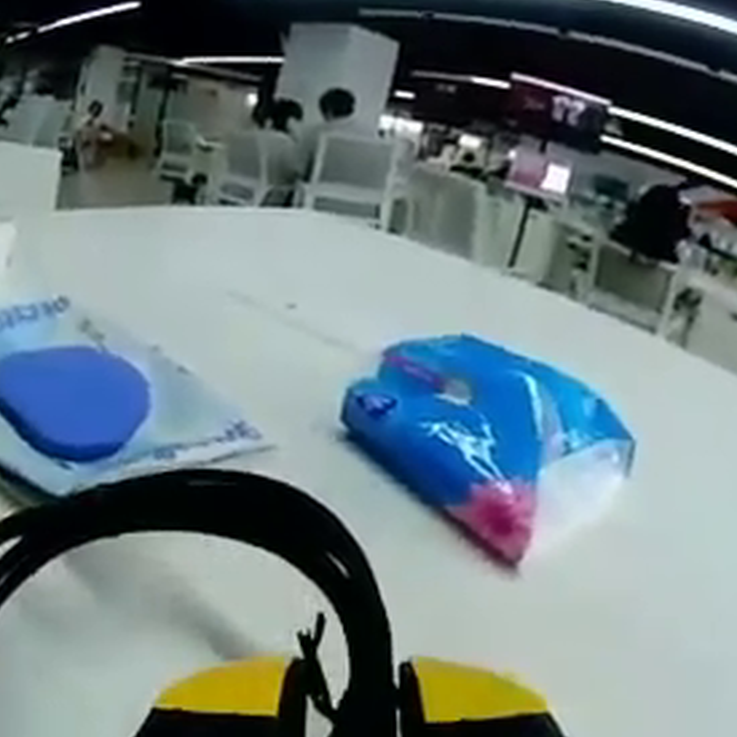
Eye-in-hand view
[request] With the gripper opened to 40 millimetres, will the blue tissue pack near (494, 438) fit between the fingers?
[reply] no
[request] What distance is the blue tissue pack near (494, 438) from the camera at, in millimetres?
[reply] about 266 millimetres
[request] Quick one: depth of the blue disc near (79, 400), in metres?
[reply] about 0.26 metres
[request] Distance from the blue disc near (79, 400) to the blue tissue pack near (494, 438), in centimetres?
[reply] about 20 centimetres
